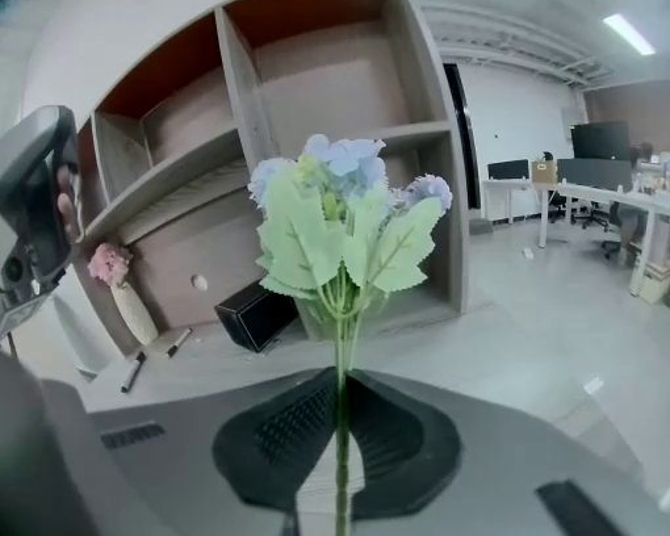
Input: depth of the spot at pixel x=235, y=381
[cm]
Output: 27.2
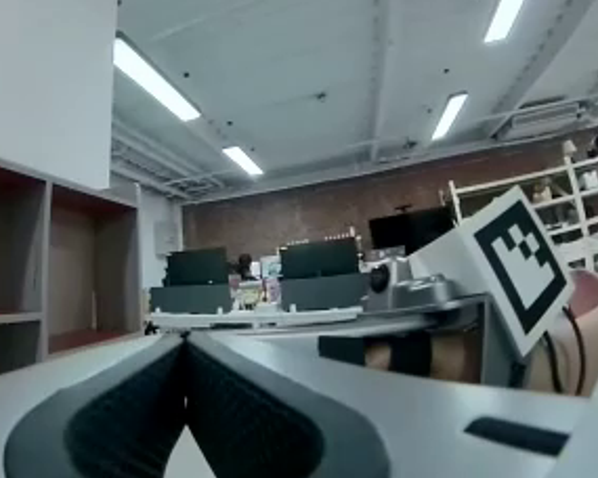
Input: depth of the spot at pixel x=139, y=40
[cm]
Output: 175.3
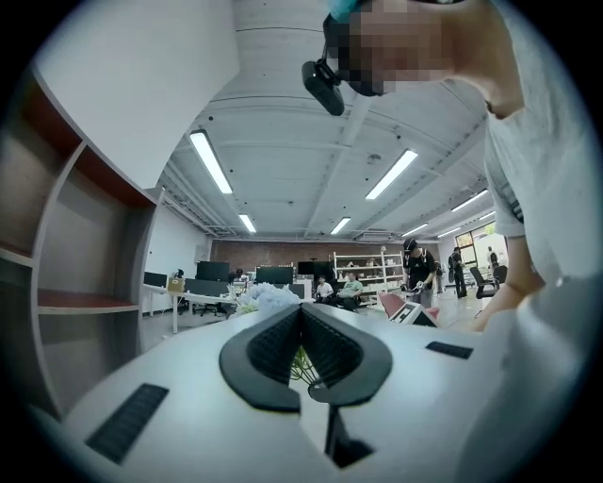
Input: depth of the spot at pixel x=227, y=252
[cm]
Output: 435.9
